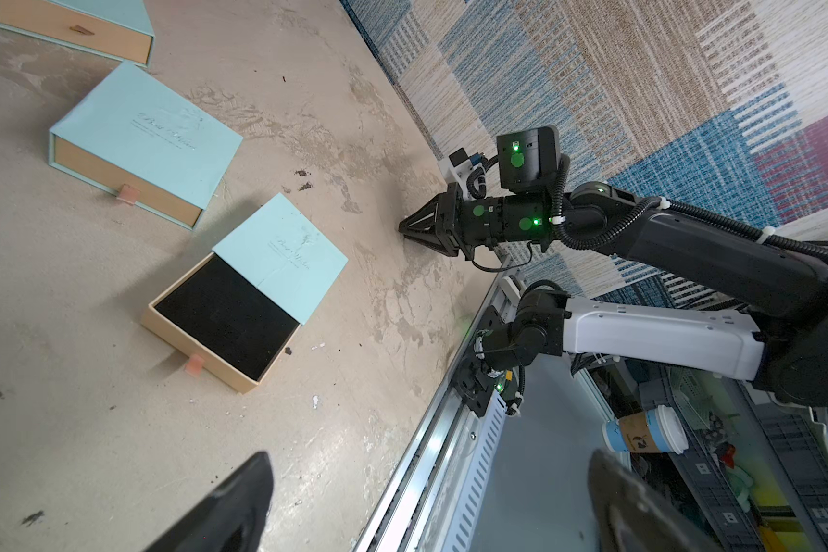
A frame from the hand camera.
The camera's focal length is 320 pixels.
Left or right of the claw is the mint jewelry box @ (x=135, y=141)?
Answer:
left
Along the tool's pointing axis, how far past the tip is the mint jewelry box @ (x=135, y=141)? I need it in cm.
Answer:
around 19.4 centimetres
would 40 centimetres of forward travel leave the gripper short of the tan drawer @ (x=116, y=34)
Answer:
nope
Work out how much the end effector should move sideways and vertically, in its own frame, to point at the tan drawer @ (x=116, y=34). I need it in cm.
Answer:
26.3 centimetres to the left, then 13.8 centimetres up
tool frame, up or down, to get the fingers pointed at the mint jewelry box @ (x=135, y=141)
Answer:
up
